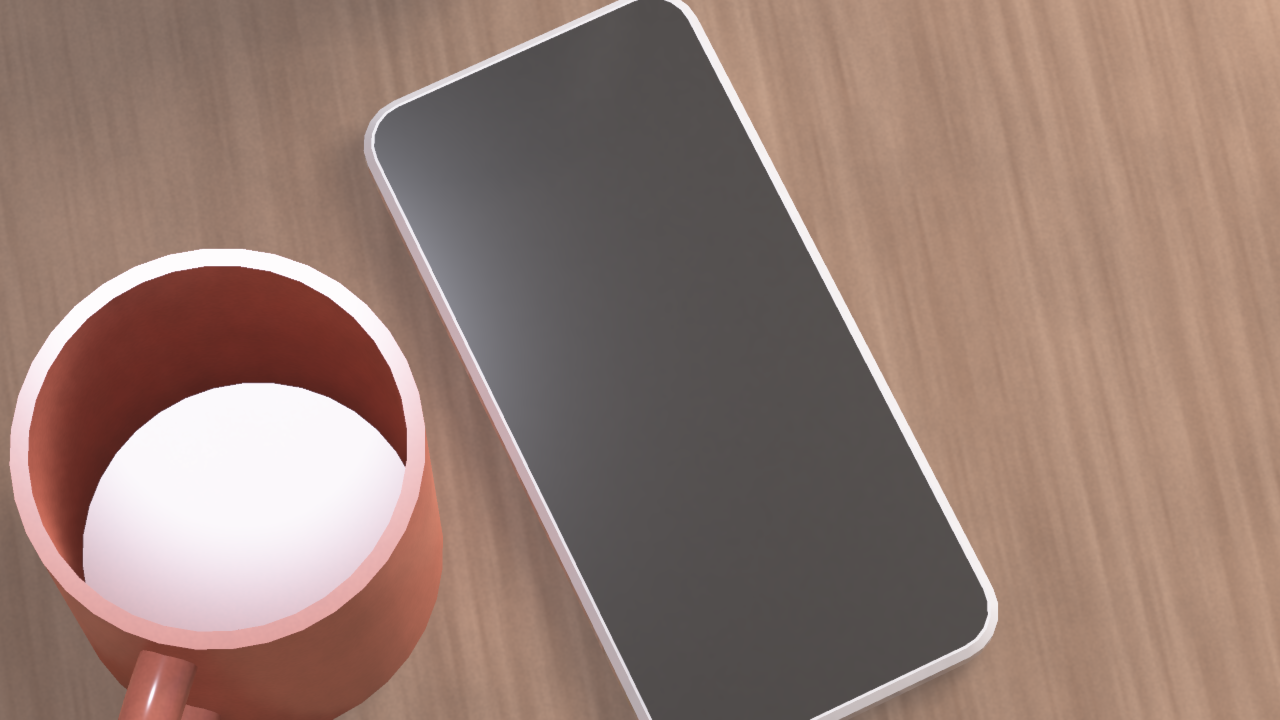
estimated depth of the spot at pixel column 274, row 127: 0.752m
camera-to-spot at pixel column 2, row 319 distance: 0.740m
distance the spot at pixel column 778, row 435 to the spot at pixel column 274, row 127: 0.114m
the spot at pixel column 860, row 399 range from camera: 0.729m
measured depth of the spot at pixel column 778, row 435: 0.727m
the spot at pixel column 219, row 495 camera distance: 0.727m
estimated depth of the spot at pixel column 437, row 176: 0.740m
